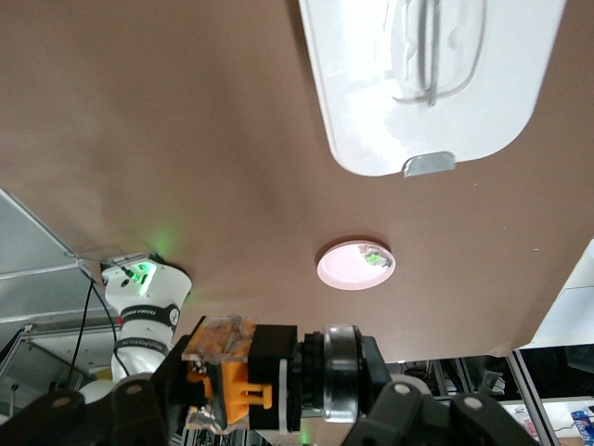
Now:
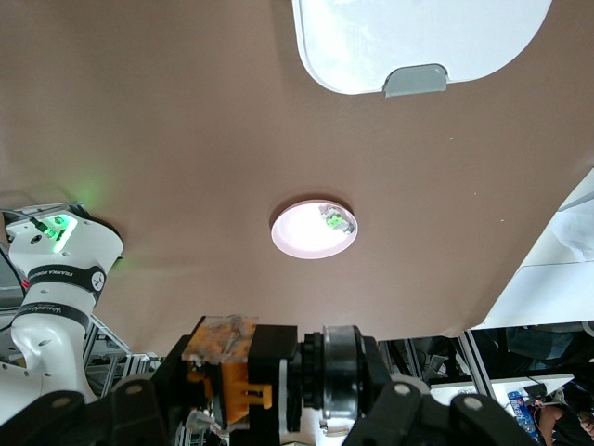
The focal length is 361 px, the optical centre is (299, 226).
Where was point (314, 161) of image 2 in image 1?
[351, 210]
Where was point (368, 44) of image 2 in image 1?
[386, 143]
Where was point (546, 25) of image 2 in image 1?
[551, 90]
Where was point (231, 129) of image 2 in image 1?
[279, 190]
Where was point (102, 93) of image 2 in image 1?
[176, 171]
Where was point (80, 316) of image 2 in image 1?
[162, 348]
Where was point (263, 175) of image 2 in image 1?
[307, 223]
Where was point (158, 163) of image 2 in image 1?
[220, 219]
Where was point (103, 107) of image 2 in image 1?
[177, 181]
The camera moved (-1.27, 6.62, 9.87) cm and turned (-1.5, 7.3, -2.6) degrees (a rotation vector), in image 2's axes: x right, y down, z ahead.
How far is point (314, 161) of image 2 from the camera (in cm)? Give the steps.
Same point in image 1: (351, 210)
Lens distortion: small
With the camera's turn undone = (351, 210) rotated by (1.5, -7.3, 2.6) degrees = (306, 202)
Disparity in y = 202 - 161 = 41 px
Pixels from centre = 202 - 226 = -24 px
Depth = (focal length · move down - pixels from centre · move ahead) / disparity = (361 · 6.62 - (-24) · 9.87) / 41 = (2389.82 - (-236.88)) / 41 = 2626.7 / 41 = 64.1 cm
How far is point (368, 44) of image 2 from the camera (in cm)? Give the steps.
Same point in image 1: (386, 143)
Lens distortion: small
With the camera's turn undone = (386, 143) rotated by (1.5, -7.3, 2.6) degrees = (343, 138)
Disparity in y = 138 - 44 = 94 px
Pixels from centre = 138 - 226 = -88 px
Depth = (focal length · move down - pixels from centre · move ahead) / disparity = (361 · 6.62 - (-88) · 9.87) / 94 = (2389.82 - (-868.56)) / 94 = 3258.38 / 94 = 34.7 cm
